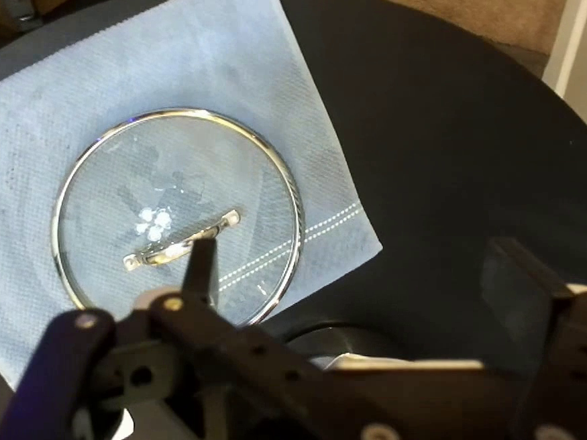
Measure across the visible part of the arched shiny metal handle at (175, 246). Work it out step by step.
Actual size ≈ 12.8 cm
Opposite edges: (125, 268), (239, 219)
Size in pixels = √((239 − 125)² + (268 − 219)²) = 124 px
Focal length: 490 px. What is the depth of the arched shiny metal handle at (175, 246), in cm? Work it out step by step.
Distance = focal length × actual size ÷ size in pixels = 490 × 12.8 ÷ 124 = 50.6 cm
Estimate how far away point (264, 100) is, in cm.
50.7
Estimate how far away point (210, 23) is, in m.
0.488
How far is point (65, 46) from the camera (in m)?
0.474
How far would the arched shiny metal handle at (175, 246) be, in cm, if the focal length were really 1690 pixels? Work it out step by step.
Distance = focal length × actual size ÷ size in pixels = 1690 × 12.8 ÷ 124 = 174.5 cm
